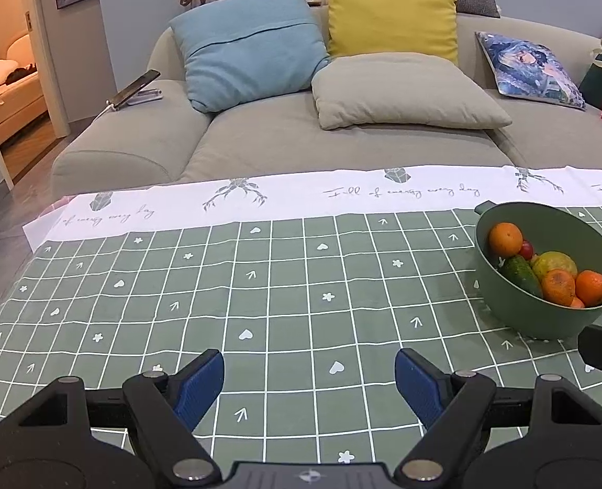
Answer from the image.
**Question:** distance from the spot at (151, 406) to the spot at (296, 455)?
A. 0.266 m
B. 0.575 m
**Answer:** A. 0.266 m

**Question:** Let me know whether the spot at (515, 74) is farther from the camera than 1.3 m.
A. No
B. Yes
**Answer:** A. No

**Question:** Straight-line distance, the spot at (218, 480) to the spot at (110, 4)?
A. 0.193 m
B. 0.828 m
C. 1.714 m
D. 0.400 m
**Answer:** C. 1.714 m

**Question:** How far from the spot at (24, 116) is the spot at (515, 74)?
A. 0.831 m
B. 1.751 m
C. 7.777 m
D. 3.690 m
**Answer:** D. 3.690 m

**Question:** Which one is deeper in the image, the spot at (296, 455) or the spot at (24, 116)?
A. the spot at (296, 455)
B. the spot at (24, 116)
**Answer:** B. the spot at (24, 116)

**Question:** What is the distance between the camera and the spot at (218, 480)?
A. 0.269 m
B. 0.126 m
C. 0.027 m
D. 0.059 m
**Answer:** D. 0.059 m

